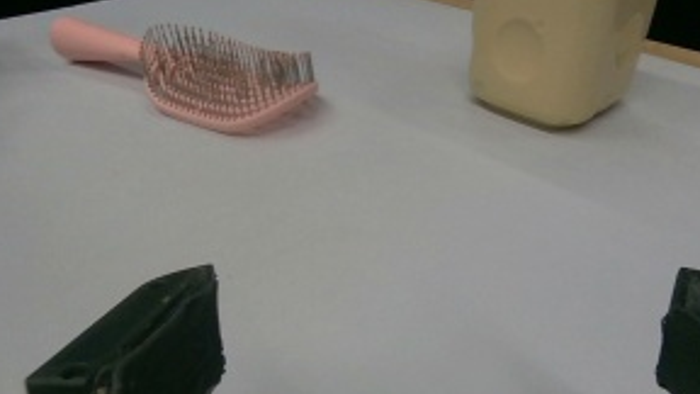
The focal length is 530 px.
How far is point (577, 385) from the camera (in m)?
0.17
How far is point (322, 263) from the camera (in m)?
0.22
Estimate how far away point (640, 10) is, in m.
0.28
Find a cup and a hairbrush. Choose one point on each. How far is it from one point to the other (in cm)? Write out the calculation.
Cup: pixel (565, 47), depth ≈ 27.1 cm
Hairbrush: pixel (200, 76), depth ≈ 33.4 cm
Gap in the image plane ≈ 21.0 cm
Depth gap = 33.4 − 27.1 = 6.3 cm
Total distance = √(gap in the image plane² + depth gap²) = √(21.0² + 6.3²) = 21.9 cm
